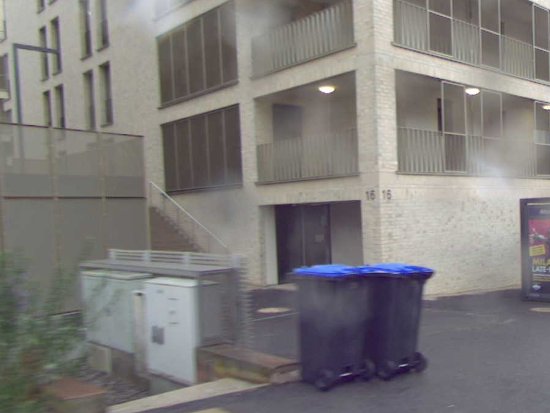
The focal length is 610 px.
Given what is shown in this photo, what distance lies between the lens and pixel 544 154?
1802cm

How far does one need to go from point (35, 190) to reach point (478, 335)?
10.2 m

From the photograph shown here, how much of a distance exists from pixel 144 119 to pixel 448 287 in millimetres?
13036

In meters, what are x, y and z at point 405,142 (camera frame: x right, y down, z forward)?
(3.66, -1.75, 16.77)

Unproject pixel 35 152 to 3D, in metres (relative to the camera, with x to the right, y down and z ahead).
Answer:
(-5.03, -1.09, 14.25)

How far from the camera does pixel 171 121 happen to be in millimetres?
21624

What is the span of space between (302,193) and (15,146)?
6414 mm

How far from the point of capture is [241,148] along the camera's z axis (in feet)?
59.1

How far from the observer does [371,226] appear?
1386 cm

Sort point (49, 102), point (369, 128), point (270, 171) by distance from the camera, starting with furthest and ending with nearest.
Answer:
1. point (49, 102)
2. point (270, 171)
3. point (369, 128)

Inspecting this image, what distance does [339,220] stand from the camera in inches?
748

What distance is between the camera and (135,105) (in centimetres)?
2355

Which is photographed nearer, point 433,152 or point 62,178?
point 62,178

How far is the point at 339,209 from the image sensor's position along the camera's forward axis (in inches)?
747

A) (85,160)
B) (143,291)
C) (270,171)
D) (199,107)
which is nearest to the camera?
(143,291)

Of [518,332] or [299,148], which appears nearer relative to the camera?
[518,332]

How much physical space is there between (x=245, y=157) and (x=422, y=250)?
19.9 ft

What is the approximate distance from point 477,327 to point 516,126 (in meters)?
13.1

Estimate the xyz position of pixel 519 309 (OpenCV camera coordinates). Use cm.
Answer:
(476, 192, 1113)

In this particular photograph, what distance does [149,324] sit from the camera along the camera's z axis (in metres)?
7.60

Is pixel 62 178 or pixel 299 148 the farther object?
pixel 299 148

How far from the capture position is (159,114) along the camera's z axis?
2211 cm

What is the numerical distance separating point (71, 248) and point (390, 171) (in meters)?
7.47
